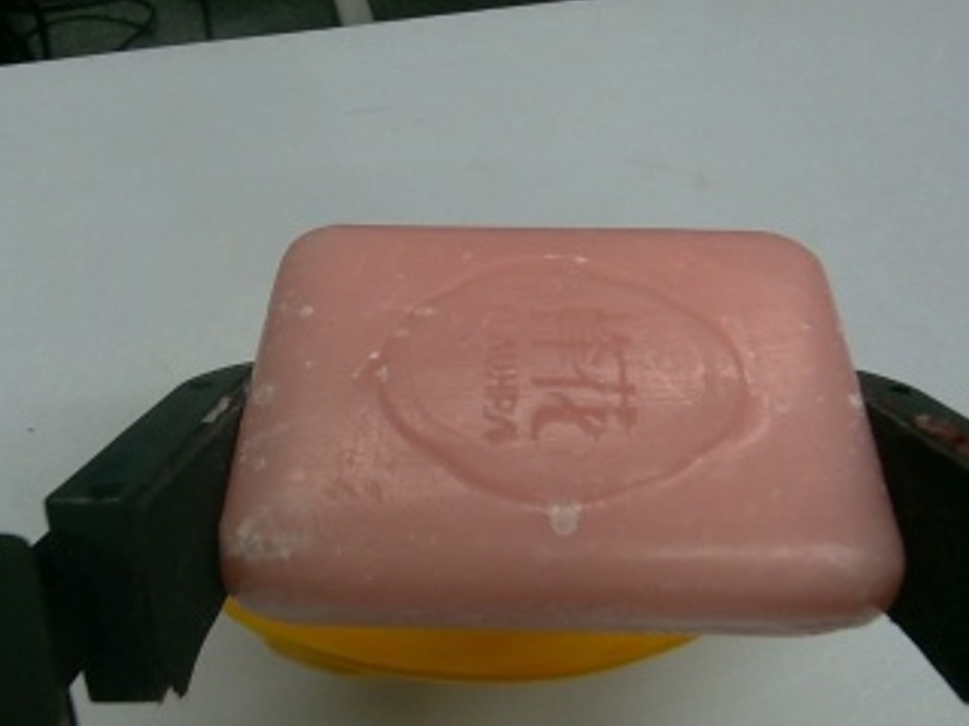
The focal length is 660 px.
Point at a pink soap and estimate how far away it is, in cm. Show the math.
Position in the image: (557, 445)
Edge pixels: (245, 426), (868, 433)
Apparent span = √((868 − 245)² + (433 − 426)²) = 623 px
Actual span ≈ 7.1 cm
Distance from the camera = focal length × actual span ÷ apparent span = 660 × 7.1 ÷ 623 = 7.5 cm
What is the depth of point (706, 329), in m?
0.08
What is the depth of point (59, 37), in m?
1.34
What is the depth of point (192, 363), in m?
0.20
